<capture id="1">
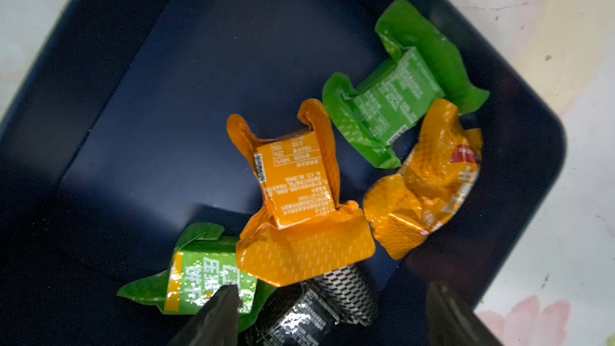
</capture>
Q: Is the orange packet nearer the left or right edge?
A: right
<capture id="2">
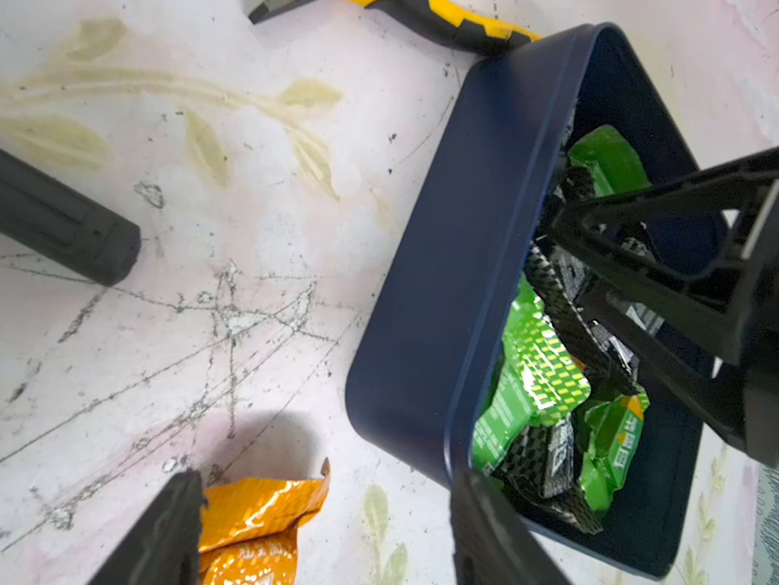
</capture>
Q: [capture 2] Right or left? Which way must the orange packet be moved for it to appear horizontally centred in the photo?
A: right
